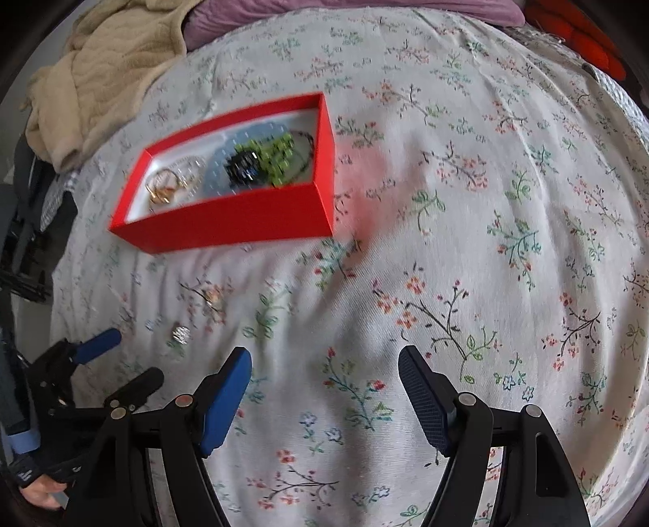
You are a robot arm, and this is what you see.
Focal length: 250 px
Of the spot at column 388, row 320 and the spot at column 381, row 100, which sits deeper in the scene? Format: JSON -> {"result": "spot at column 381, row 100"}
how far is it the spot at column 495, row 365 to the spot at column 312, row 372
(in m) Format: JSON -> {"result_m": 0.110}
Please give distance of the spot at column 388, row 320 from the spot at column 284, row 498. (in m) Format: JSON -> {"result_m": 0.137}
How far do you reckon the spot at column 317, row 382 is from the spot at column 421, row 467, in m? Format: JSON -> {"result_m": 0.082}
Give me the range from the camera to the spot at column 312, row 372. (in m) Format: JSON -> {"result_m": 0.142}
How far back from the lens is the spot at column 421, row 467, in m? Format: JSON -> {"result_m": 0.108}
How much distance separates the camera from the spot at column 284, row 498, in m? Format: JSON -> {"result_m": 0.118}
